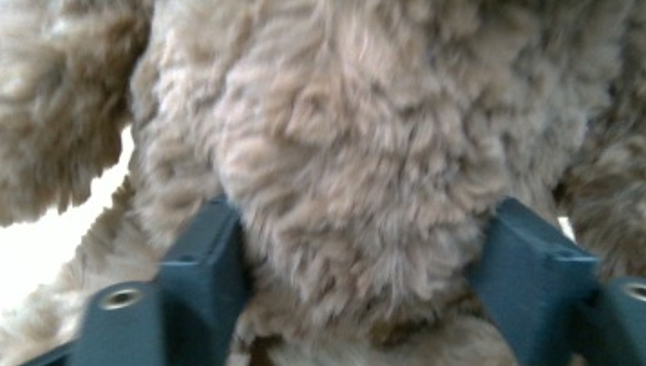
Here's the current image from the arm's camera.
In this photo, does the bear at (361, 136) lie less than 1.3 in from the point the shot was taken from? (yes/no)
no
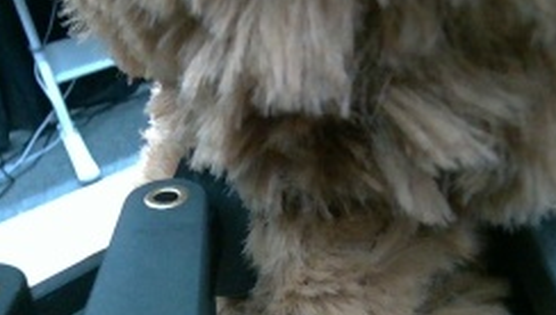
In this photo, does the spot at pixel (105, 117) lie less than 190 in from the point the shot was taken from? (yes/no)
yes
